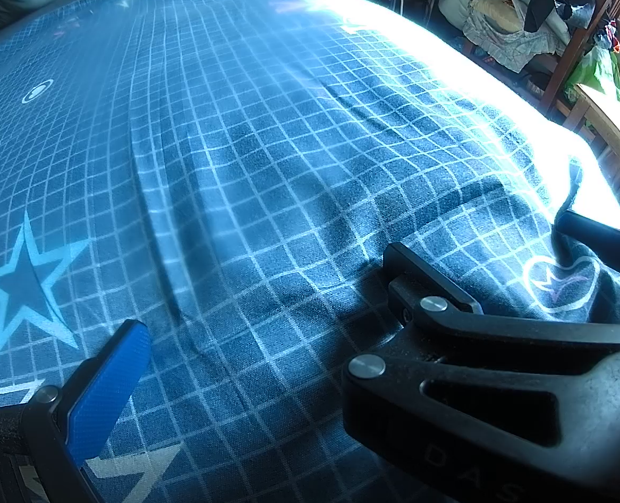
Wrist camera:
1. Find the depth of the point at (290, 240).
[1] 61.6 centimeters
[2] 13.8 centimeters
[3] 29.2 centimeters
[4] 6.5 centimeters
[2] 13.8 centimeters
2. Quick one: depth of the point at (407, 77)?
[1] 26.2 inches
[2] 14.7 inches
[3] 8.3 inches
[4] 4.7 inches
[3] 8.3 inches
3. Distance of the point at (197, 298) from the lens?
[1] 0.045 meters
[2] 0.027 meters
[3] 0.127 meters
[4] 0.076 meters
[3] 0.127 meters
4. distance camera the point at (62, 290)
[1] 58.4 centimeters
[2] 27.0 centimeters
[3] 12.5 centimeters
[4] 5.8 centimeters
[3] 12.5 centimeters
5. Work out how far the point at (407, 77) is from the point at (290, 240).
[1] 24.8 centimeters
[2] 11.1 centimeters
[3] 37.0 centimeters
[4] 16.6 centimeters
[4] 16.6 centimeters
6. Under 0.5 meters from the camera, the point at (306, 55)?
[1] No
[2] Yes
[2] Yes
